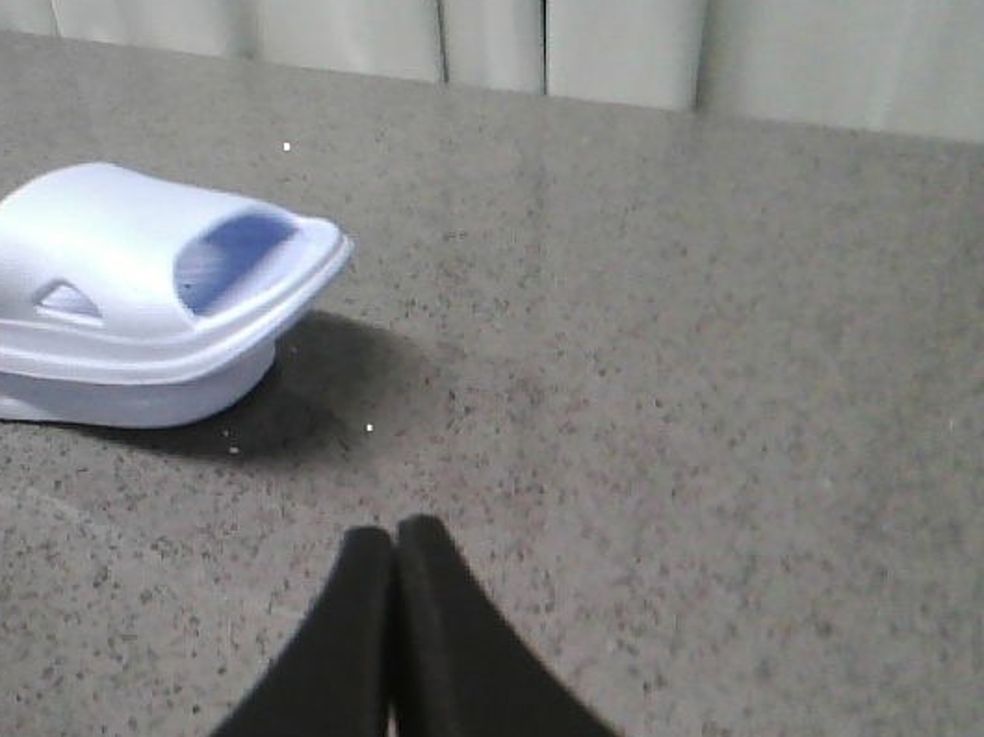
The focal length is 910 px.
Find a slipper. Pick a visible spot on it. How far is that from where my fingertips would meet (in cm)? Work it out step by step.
Where the fingertips would meet: at (402, 589), depth ≈ 11.7 cm
Slipper: at (119, 297), depth ≈ 29.9 cm
Forward = object depth - fingertip depth = 29.9 - 11.7 = 18.2 cm
Right of the fingertips ≈ -9.2 cm
Down from the fingertips ≈ -4.7 cm
Distance = √(forward² + right² + down²) = √(18.2² + (-9.2)² + (-4.7)²) = 20.9 cm
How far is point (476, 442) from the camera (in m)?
0.339
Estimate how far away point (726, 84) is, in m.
0.543
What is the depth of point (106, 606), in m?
0.296
